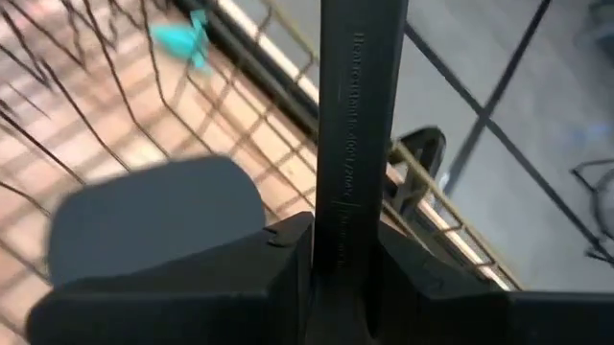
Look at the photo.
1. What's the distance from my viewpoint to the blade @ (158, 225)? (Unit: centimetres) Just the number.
21.5
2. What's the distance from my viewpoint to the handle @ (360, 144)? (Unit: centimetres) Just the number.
7.8
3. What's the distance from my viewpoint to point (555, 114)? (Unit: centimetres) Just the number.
208.5
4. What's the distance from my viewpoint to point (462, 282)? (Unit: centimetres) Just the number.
6.2
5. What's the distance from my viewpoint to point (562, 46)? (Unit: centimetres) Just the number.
233.7
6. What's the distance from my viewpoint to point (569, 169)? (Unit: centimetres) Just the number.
199.7
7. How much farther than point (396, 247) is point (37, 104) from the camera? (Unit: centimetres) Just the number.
12.4
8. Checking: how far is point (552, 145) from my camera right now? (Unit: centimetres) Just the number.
198.1
